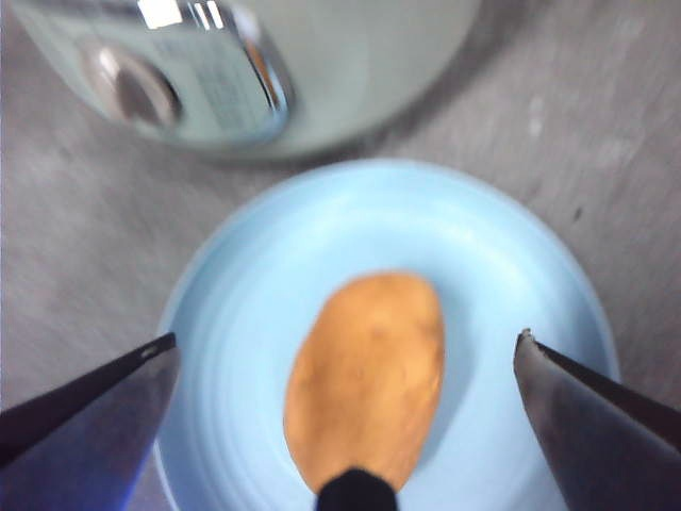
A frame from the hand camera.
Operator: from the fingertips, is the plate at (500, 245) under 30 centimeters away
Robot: yes
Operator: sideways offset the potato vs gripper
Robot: 0.7 centimeters to the right
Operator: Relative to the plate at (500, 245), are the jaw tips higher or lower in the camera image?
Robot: lower
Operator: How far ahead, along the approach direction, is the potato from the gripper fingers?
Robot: 2.7 centimeters
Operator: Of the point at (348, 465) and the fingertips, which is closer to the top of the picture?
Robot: the fingertips
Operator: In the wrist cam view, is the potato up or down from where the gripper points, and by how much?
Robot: 3.0 centimeters down
